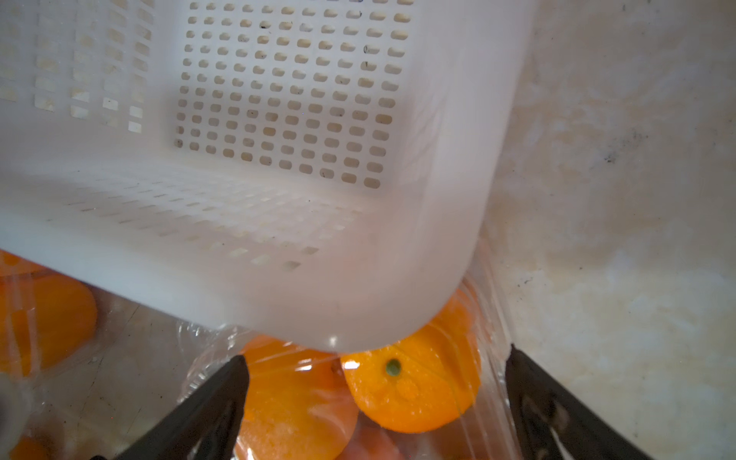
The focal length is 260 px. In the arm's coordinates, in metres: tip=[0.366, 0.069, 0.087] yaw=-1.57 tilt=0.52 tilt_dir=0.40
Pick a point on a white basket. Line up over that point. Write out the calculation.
White basket: pixel (249, 158)
Spot straight below the gripper: (382, 344)
Offset right in the image ≈ -0.115 m
Offset up in the image ≈ 0.100 m
Image right, in the arm's axes = (cos(yaw), sin(yaw)) = (cos(-1.57), sin(-1.57)) = (0.001, -1.000)
Image up, in the arm's axes = (-sin(yaw), cos(yaw)) = (1.000, 0.001)
Move = offset right * image right + offset up * image up = -0.115 * (0.001, -1.000) + 0.100 * (1.000, 0.001) = (0.100, 0.115) m
Target = tip + move = (0.366, 0.069) + (0.100, 0.115) = (0.466, 0.184) m
Distance to move = sqrt(0.100^2 + 0.115^2) = 0.152 m
Lined up before moving (within 0.02 m)? 0.152 >= 0.02, so no
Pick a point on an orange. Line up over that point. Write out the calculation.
Orange: pixel (415, 380)
Spot straight below the gripper: (382, 344)
Offset right in the image ≈ 0.015 m
Offset up in the image ≈ -0.015 m
Image right, in the arm's axes = (cos(yaw), sin(yaw)) = (cos(-1.57), sin(-1.57)) = (0.001, -1.000)
Image up, in the arm's axes = (-sin(yaw), cos(yaw)) = (1.000, 0.001)
Move = offset right * image right + offset up * image up = 0.015 * (0.001, -1.000) + (-0.015) * (1.000, 0.001) = (-0.015, -0.015) m
Target = tip + move = (0.366, 0.069) + (-0.015, -0.015) = (0.351, 0.054) m
Distance to move = sqrt((-0.015)^2 + (-0.015)^2) = 0.021 m
Lined up before moving (within 0.02 m)? 0.021 >= 0.02, so no
